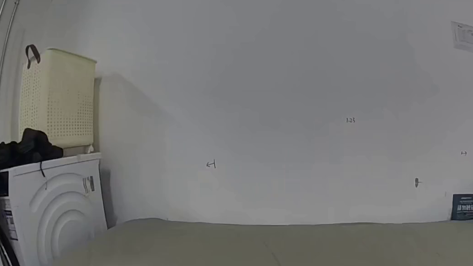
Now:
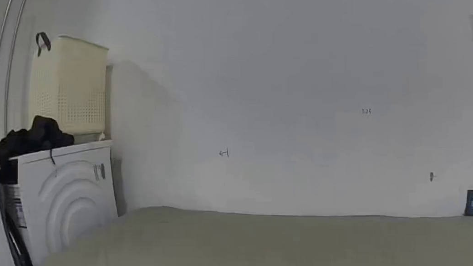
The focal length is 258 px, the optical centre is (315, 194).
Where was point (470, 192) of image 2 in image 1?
[456, 197]
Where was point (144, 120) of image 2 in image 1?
[132, 132]
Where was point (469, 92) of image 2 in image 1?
[452, 98]
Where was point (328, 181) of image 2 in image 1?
[313, 190]
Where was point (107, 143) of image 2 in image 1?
[96, 155]
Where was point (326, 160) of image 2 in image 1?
[311, 169]
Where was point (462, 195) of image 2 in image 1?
[448, 200]
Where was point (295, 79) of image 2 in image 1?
[279, 90]
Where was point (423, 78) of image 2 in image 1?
[405, 85]
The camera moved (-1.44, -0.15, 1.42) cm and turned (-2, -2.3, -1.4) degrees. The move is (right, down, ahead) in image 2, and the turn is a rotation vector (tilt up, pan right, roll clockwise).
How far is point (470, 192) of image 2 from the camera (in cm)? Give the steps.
In image 1: (456, 197)
Lens distortion: too large to triangulate
Depth by eye: about 116.9 cm
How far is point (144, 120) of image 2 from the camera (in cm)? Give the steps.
In image 1: (132, 132)
Lens distortion: too large to triangulate
Depth by eye: about 109.0 cm
